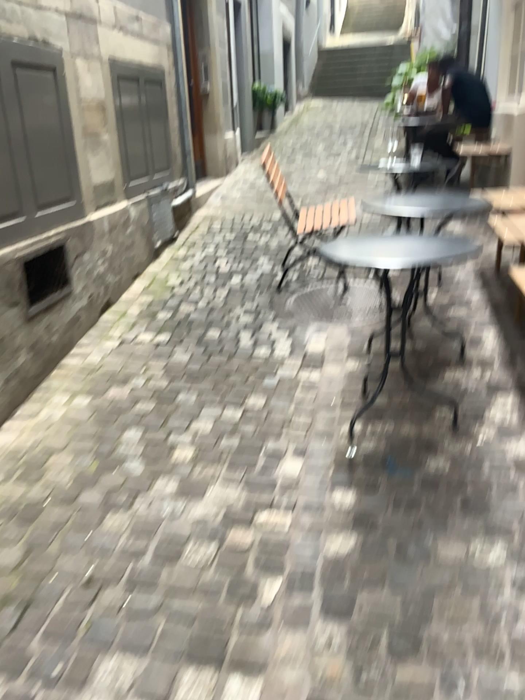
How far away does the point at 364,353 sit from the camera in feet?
10.5

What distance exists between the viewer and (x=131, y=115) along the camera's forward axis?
4051mm

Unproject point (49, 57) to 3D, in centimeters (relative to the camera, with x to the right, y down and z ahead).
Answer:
(-104, -140, 289)

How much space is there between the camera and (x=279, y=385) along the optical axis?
9.48 ft

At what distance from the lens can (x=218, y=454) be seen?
7.87ft

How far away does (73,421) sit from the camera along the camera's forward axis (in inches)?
102

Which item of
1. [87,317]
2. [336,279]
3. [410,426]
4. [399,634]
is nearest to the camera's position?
[399,634]

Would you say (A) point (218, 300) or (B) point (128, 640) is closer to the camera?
(B) point (128, 640)

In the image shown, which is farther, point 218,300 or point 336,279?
point 336,279

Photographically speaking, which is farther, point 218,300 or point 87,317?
point 218,300

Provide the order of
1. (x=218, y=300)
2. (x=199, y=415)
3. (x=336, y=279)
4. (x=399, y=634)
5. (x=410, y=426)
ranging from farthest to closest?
1. (x=336, y=279)
2. (x=218, y=300)
3. (x=199, y=415)
4. (x=410, y=426)
5. (x=399, y=634)

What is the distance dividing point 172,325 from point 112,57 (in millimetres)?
1737

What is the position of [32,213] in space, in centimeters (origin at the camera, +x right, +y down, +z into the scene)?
(-108, -61, 278)

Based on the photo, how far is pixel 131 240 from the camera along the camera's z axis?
4.10 m

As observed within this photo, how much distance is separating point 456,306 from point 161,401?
190 cm

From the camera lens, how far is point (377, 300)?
12.8ft

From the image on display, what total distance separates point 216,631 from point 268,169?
2.79 m

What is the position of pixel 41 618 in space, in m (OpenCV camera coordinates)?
(-0.63, 0.79, 1.68)

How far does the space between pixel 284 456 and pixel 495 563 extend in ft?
2.89

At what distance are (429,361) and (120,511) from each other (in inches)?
67.2

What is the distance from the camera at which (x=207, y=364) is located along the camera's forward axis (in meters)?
3.09

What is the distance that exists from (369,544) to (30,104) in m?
2.41

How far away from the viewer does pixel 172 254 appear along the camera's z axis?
4.70m
